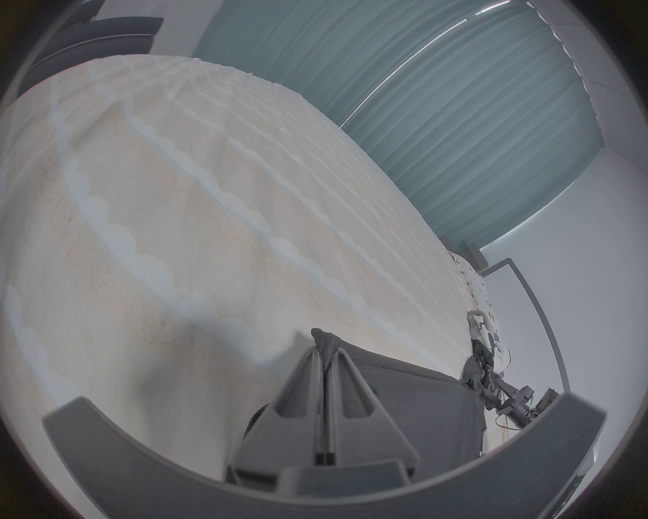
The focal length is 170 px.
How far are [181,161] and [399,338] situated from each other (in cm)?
27.8

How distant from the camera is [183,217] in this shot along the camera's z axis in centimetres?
9.3

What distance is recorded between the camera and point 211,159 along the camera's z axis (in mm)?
130

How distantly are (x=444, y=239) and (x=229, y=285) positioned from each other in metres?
1.86

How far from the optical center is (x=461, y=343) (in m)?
0.36

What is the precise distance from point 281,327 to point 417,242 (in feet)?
1.69

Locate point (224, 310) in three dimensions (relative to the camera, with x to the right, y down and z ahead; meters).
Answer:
(-0.055, 0.028, 0.087)

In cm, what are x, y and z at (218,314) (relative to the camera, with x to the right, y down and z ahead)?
(-5.7, 3.0, 8.4)

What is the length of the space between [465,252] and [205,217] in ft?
6.62

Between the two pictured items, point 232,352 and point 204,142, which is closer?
point 232,352

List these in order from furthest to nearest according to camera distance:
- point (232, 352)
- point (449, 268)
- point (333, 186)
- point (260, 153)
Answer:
1. point (449, 268)
2. point (333, 186)
3. point (260, 153)
4. point (232, 352)

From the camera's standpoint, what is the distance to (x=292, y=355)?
3.92 inches

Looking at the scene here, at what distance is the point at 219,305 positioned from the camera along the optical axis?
0.283ft

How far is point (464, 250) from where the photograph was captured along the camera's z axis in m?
1.48

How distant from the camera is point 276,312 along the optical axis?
0.11m

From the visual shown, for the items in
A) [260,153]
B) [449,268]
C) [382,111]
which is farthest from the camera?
[382,111]

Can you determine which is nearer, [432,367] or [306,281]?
[306,281]

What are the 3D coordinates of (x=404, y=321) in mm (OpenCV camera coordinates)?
(106, 81, 209)

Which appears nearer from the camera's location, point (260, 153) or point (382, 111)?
point (260, 153)

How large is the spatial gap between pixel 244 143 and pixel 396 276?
0.28m

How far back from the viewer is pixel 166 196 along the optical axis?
89mm

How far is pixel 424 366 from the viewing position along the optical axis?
0.19 m

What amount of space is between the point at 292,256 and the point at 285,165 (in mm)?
137
